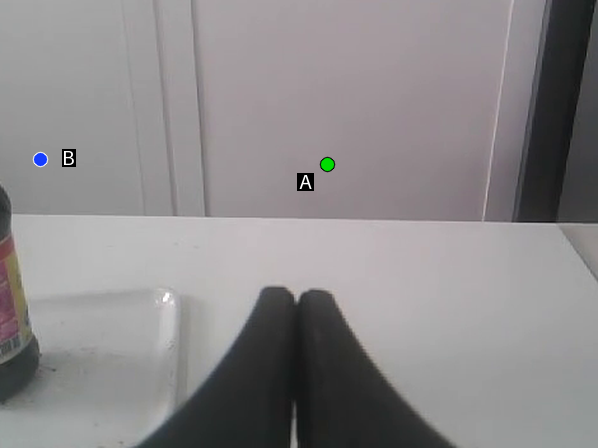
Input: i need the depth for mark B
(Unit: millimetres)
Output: 1197
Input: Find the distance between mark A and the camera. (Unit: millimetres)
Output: 1193
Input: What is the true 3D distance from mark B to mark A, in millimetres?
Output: 550
